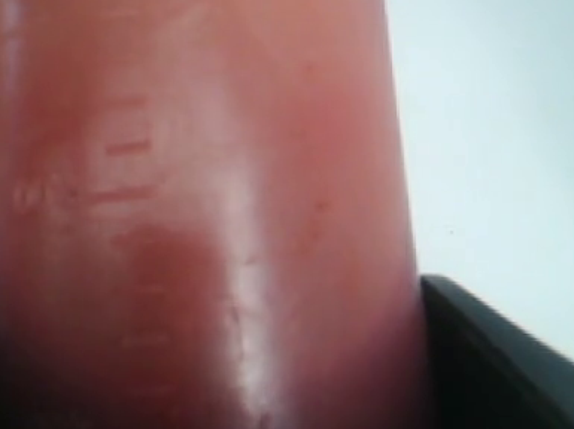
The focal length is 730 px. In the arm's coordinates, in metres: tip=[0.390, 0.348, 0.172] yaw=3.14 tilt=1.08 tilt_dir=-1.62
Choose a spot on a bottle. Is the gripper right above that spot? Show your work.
Bottle: pixel (207, 376)
Where the gripper would land: (211, 367)
Offset right in the image ~ -0.004 m
Offset up in the image ~ -0.017 m
Image right, in the arm's axes = (cos(yaw), sin(yaw)) = (cos(3.14), sin(3.14)) = (-1.000, 0.002)
Image up, in the arm's axes = (-sin(yaw), cos(yaw)) = (-0.002, -1.000)
Move = offset right * image right + offset up * image up = -0.004 * (-1.000, 0.002) + (-0.017) * (-0.002, -1.000) = (0.004, 0.017) m
New position = tip + move = (0.390, 0.348) + (0.004, 0.017) = (0.394, 0.365) m
Distance to move = sqrt(0.004**2 + 0.017**2) = 0.017 m
Lined up (within 0.02 m)? 0.017 < 0.02, so yes
